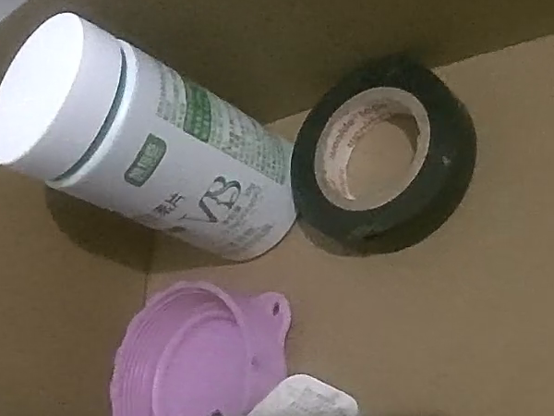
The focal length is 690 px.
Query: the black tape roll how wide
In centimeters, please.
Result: 6.6 cm
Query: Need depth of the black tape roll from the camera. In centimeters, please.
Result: 22.6 cm
